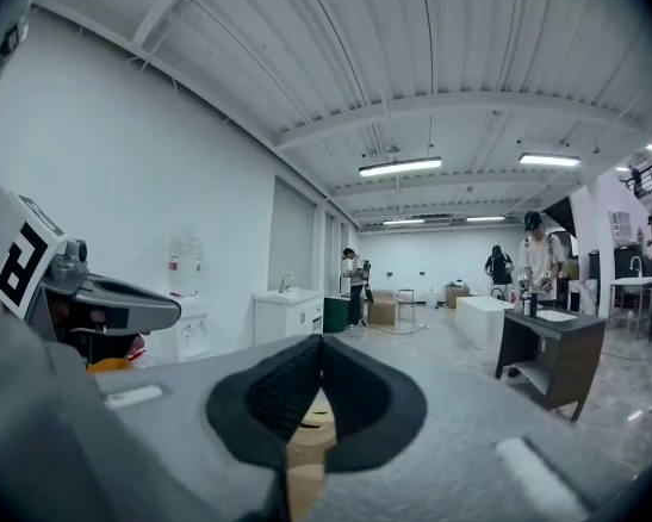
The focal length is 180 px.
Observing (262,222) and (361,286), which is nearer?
(262,222)

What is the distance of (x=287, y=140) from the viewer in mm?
2007

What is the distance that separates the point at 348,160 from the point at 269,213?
1.612m

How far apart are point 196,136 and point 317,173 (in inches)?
90.12

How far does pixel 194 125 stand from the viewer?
3.952ft

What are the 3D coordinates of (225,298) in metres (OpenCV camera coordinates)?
(-1.033, 0.405, 1.714)

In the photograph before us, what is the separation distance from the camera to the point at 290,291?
2.634 metres

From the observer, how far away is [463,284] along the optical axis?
472.3 cm

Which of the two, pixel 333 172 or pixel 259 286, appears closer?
pixel 259 286

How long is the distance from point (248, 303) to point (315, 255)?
2074mm

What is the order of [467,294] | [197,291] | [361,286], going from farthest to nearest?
[467,294], [361,286], [197,291]

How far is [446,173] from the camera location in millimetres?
2868

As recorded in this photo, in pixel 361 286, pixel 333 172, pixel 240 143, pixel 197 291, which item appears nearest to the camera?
pixel 197 291

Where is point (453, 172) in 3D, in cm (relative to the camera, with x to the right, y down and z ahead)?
(245.3, -163.8, 278.6)

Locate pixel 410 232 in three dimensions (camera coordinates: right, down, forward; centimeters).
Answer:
(266.9, -85.0, 534.2)

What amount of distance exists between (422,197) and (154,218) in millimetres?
4963

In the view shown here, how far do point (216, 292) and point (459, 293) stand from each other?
5.945 meters

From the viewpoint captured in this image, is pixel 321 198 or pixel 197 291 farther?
pixel 321 198

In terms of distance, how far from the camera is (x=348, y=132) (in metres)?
2.077

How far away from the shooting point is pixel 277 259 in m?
2.698

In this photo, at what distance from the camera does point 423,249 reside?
518.7 cm

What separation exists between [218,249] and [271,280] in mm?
1032

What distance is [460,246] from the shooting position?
478.9cm
